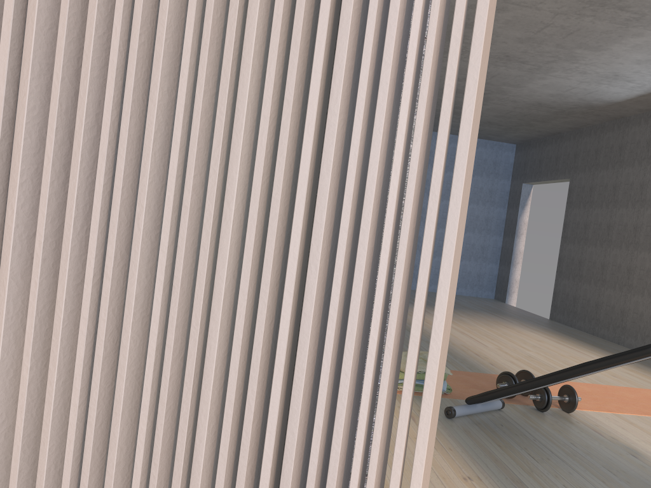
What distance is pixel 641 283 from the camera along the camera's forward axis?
252 inches

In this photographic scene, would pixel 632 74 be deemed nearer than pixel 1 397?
No

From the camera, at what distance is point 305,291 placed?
74 cm

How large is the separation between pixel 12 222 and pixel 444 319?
558 mm

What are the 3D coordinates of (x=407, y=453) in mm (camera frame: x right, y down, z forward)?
(375, 963, 2591)

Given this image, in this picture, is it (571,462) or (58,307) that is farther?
(571,462)

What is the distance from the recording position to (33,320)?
689 mm

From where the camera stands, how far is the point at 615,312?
6764 mm

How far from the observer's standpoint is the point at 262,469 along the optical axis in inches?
29.1

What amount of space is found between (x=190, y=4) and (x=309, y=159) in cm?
24

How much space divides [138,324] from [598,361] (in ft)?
8.01

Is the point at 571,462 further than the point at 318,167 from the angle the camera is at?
Yes

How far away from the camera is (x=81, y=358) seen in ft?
2.29

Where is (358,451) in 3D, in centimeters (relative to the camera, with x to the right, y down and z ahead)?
(4, 28, 75)

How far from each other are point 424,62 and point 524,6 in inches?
156

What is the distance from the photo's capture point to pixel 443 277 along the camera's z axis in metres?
0.76

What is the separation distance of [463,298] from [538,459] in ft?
22.7

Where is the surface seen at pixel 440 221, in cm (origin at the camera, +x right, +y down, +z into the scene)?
(202, -39, 986)

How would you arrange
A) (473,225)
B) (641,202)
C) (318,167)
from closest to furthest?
(318,167) < (641,202) < (473,225)

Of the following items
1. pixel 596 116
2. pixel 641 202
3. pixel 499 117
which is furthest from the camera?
pixel 499 117

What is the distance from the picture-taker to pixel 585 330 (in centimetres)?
732

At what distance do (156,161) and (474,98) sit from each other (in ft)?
1.38

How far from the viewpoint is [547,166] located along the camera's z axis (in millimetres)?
8781
